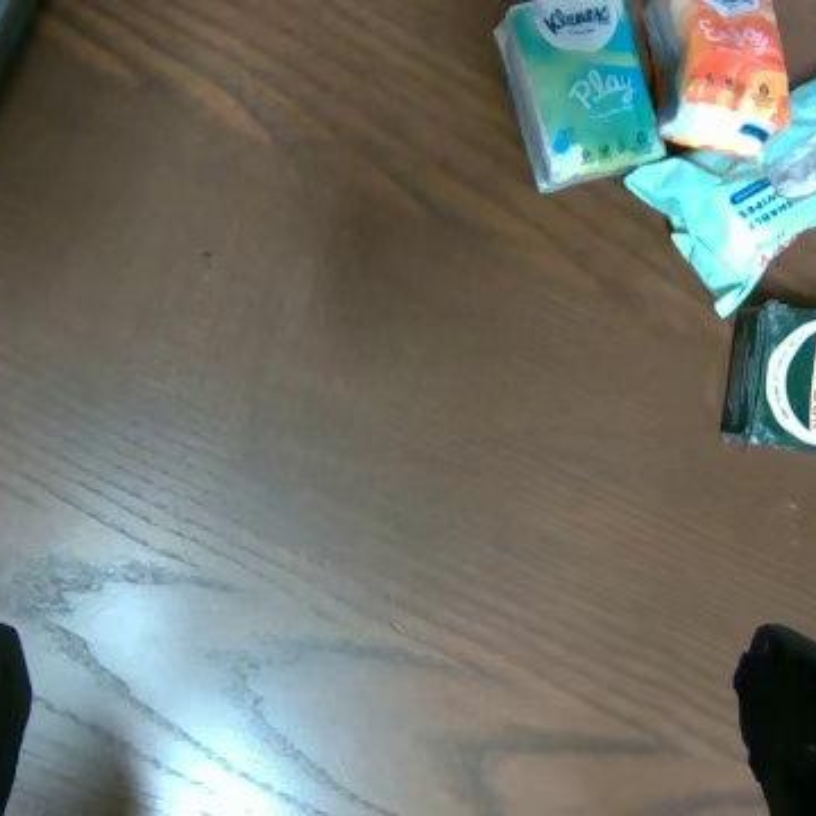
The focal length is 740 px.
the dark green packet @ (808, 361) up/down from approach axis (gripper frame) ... Down 5.1 centimeters.
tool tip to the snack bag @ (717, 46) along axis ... 25.2 centimeters.
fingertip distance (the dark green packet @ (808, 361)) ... 30.1 centimeters.
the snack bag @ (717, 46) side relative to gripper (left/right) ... Right.
